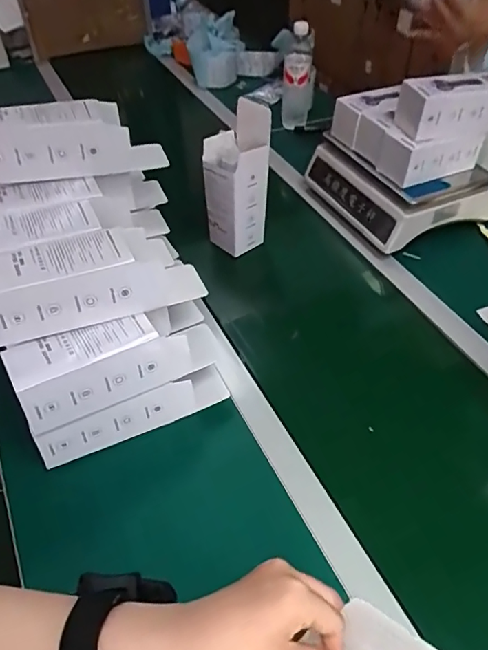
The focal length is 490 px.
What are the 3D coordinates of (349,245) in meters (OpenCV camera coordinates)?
(0.188, -0.142, 0.880)

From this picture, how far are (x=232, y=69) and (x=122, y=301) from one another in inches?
41.41

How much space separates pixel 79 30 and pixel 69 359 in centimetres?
123.8

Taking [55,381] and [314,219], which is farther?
[314,219]

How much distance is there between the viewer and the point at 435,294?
0.83 meters

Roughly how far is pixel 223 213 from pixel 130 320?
0.34 meters

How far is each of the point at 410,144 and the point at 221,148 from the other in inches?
11.89

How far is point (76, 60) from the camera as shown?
150.6 centimetres

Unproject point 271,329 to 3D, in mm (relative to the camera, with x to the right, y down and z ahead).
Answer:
(44, 8, 790)

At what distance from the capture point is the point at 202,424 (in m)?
0.67

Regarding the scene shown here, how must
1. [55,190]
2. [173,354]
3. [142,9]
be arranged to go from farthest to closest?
[142,9]
[55,190]
[173,354]

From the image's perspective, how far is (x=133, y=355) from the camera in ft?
1.85

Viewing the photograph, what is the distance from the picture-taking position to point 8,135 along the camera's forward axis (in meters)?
0.64

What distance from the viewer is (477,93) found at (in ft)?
2.48

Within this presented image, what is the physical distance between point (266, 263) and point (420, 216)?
0.28 metres

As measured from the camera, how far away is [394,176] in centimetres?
83.7

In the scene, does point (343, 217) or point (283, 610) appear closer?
point (283, 610)

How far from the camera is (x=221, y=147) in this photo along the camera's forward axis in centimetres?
79.6

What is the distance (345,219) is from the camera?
91.0 cm

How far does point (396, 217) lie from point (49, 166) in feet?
1.79

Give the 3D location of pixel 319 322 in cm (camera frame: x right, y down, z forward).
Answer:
(12.3, -0.3, 80.0)

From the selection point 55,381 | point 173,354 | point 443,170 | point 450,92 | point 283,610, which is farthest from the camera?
point 443,170

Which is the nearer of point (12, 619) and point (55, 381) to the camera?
point (12, 619)
